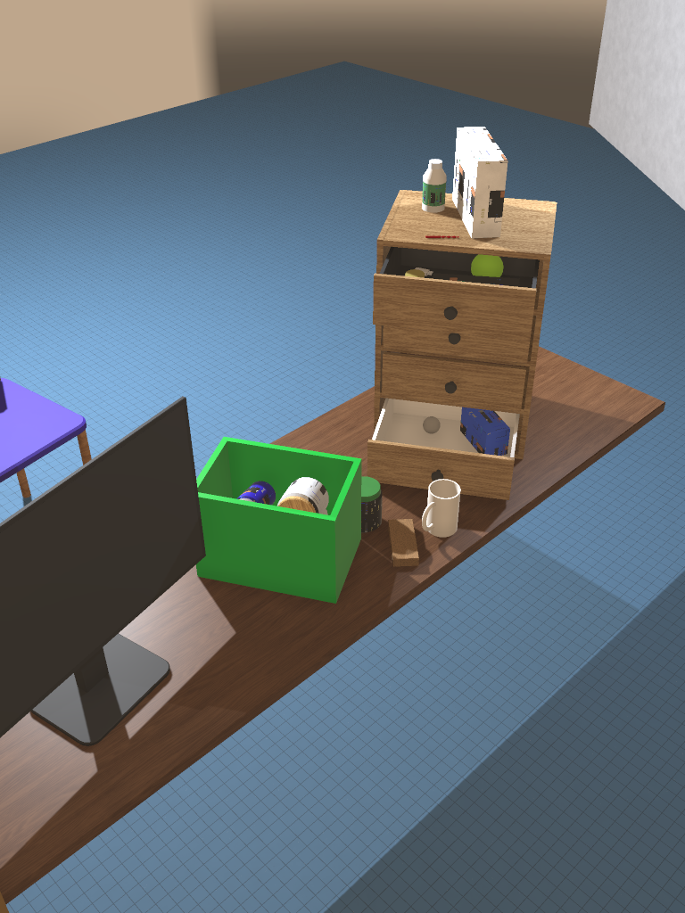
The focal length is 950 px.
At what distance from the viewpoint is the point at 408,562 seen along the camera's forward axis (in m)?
1.996

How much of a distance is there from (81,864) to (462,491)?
1211 mm

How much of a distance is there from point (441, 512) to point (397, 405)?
0.461 m

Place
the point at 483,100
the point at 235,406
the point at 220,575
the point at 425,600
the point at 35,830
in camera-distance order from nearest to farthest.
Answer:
the point at 35,830 → the point at 220,575 → the point at 425,600 → the point at 235,406 → the point at 483,100

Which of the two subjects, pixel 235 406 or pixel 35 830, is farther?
pixel 235 406

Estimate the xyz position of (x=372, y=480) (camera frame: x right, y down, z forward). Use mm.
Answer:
(65, 51, 2071)

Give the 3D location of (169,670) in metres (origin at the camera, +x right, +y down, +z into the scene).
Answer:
(-0.323, 0.401, 1.779)

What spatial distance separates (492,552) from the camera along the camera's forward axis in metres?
2.982

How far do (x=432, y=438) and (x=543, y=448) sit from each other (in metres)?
0.274

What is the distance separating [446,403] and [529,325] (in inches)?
14.77

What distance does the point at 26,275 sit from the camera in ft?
14.892

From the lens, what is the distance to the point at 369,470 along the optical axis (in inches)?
86.13

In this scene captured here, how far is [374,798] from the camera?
7.525 feet

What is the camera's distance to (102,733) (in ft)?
5.444

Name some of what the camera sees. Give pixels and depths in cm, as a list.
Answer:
- mug (441, 508): 202.7 cm
- monitor (96, 579): 162.7 cm

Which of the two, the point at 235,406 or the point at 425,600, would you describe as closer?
the point at 425,600

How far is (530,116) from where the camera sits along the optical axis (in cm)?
639.8

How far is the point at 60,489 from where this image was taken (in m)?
1.477
